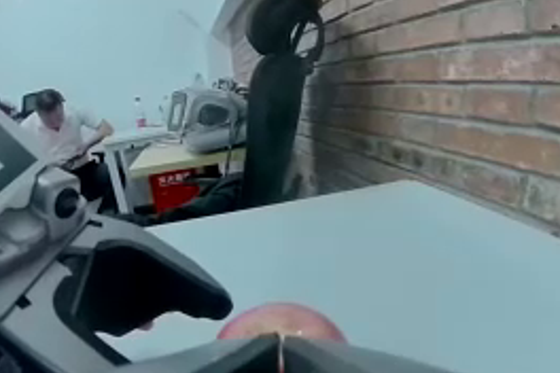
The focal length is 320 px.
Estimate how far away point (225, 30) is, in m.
2.211
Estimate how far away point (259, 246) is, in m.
0.411
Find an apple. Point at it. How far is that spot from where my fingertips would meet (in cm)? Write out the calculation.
Where the fingertips would meet: pixel (272, 334), depth ≈ 10.7 cm
Apple: pixel (283, 323), depth ≈ 16.3 cm
Ahead = object depth - fingertip depth = 16.3 - 10.7 = 5.6 cm
Right of the fingertips ≈ 0.2 cm
Down from the fingertips ≈ 2.1 cm
Total distance = √(ahead² + right² + down²) = √(5.6² + 0.2² + 2.1²) = 6.0 cm
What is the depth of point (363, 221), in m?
0.461
